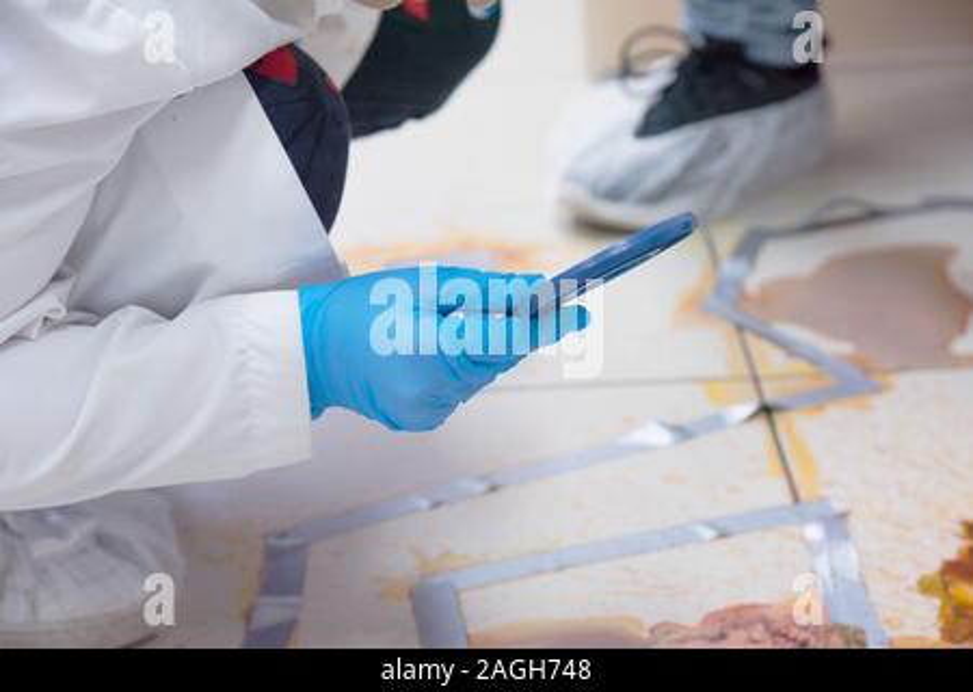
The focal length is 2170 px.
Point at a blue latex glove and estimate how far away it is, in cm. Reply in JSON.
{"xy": [418, 318], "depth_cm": 128.6}
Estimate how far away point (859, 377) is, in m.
1.67
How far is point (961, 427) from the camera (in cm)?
159.4
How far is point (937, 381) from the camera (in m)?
1.65
